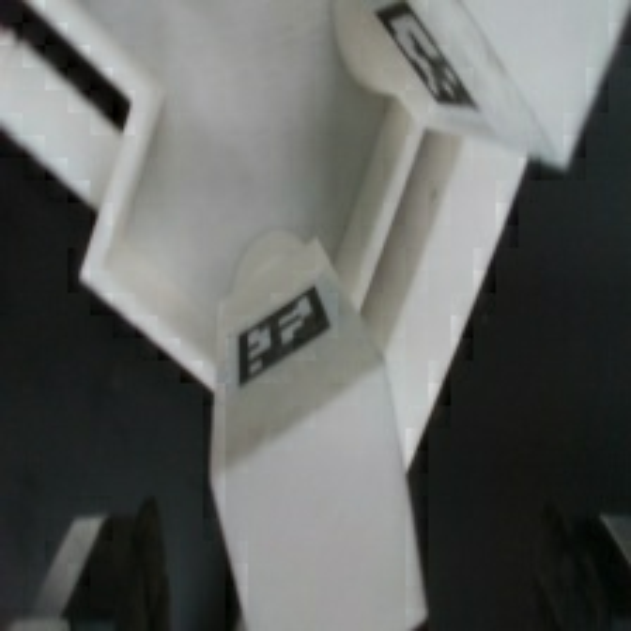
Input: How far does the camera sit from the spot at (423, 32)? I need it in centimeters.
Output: 8.5 cm
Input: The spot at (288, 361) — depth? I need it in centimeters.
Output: 8.6 cm
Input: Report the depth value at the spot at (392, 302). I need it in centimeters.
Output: 14.1 cm
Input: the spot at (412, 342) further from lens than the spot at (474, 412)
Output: no
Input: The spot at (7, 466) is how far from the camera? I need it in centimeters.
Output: 15.0 cm
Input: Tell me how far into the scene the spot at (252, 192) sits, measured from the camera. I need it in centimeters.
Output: 14.9 cm
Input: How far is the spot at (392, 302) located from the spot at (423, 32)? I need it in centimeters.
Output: 6.2 cm
